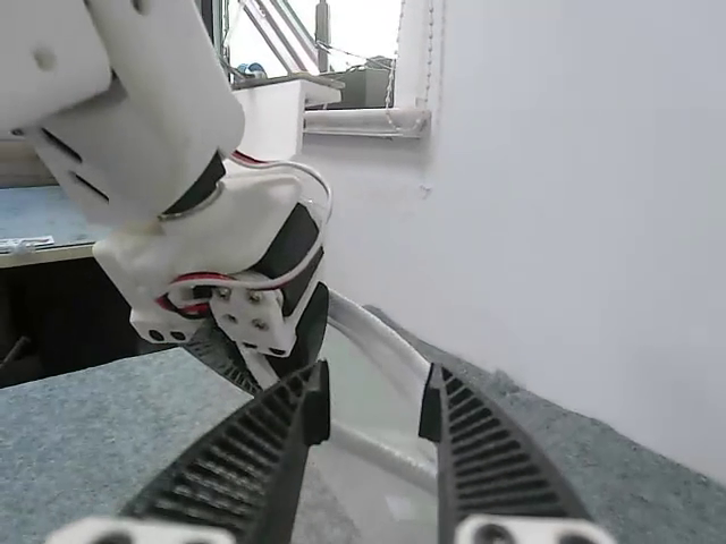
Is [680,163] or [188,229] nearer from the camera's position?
[188,229]

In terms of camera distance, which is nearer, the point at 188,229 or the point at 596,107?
the point at 188,229

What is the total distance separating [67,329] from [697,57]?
1.671 m

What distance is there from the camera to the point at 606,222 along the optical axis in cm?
44.4

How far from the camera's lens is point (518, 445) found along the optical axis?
0.307 feet

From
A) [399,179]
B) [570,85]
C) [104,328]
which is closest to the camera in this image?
[570,85]

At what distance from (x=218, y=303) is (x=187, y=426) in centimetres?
28.6

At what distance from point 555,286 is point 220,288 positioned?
404mm

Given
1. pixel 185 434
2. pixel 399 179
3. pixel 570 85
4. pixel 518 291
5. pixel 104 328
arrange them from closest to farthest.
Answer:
pixel 185 434 < pixel 570 85 < pixel 518 291 < pixel 399 179 < pixel 104 328

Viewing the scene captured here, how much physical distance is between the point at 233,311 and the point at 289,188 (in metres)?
0.041

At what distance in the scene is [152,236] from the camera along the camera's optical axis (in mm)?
150

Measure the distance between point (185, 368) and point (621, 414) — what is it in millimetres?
396

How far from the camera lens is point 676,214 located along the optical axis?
1.309ft

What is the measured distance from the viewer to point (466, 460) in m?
0.091

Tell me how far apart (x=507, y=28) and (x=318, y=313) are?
1.438 feet

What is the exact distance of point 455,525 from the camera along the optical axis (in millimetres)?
76

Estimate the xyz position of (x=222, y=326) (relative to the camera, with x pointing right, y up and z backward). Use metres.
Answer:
(-0.049, -0.017, -0.164)

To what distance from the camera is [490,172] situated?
1.766 ft

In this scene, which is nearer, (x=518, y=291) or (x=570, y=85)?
(x=570, y=85)

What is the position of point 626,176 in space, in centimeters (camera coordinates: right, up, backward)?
(20.9, 8.0, -42.7)

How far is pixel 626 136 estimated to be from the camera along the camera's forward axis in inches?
16.67

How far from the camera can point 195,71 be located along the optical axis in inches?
4.86

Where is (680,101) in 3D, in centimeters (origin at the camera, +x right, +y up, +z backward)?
(23.1, 13.0, -38.9)
